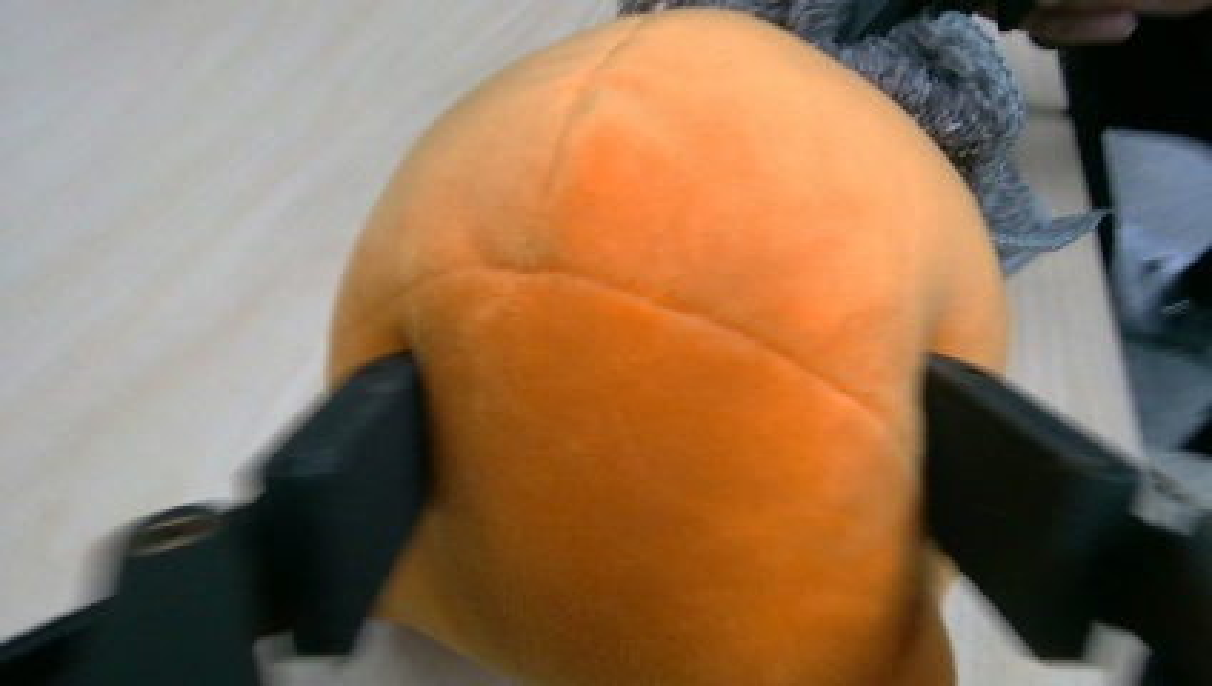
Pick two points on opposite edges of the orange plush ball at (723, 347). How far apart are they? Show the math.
Actual span ≈ 10.3 cm
Edges: (330, 347), (1004, 347)
Apparent span = 1004 - 330 = 674 px
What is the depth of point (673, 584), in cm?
7.4
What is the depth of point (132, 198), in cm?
20.5
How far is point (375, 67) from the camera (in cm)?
26.1
